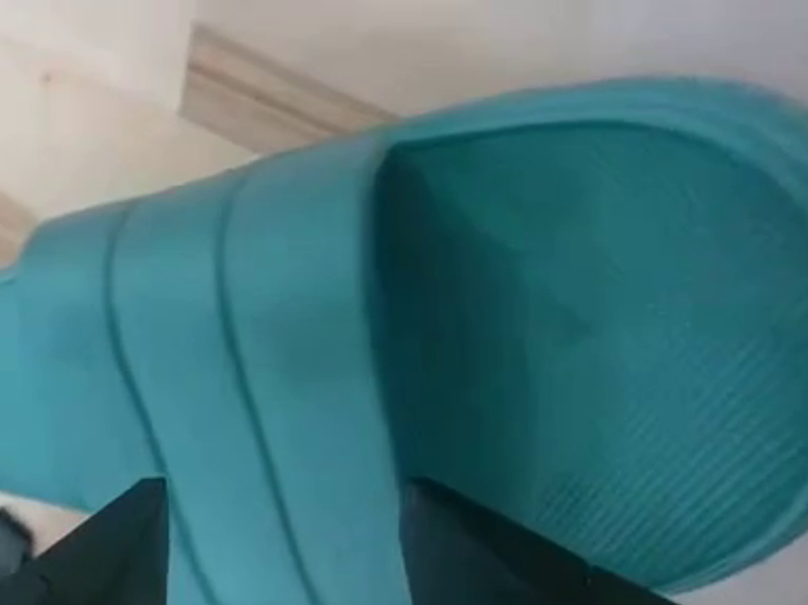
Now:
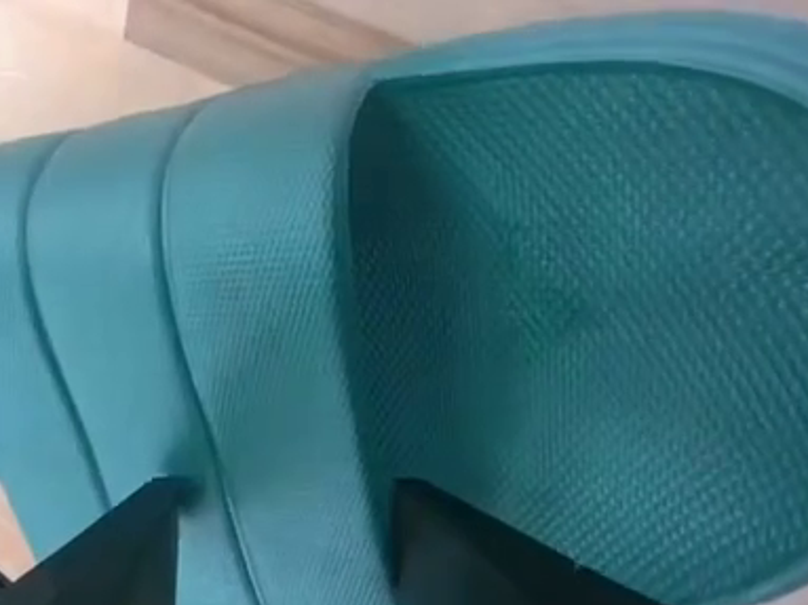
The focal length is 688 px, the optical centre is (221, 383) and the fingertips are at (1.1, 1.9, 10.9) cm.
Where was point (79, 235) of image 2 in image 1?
[155, 286]
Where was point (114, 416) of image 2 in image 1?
[186, 439]
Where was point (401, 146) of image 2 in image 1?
[419, 196]
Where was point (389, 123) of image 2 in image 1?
[408, 176]
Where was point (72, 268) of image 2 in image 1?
[151, 313]
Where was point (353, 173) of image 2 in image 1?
[379, 223]
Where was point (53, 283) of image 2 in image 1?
[135, 326]
